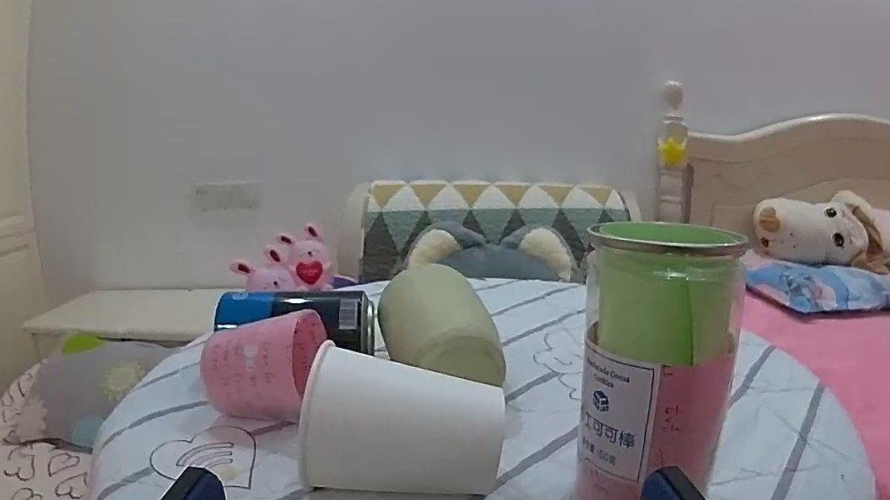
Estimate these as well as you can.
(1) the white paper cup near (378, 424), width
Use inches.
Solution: 2.3 inches
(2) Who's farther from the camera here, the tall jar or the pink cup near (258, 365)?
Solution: the pink cup
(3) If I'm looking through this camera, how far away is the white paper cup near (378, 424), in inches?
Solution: 8.4 inches
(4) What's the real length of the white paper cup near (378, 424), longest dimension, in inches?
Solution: 3.4 inches
